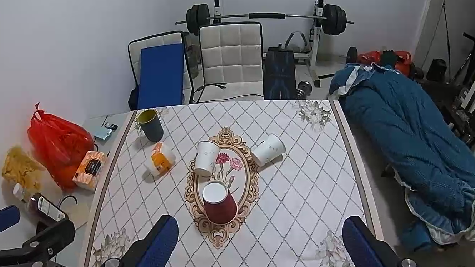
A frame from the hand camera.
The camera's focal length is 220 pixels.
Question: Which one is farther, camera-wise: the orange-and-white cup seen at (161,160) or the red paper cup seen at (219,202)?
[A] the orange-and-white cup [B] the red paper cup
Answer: A

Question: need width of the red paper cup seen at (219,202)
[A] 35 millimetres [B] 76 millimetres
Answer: B

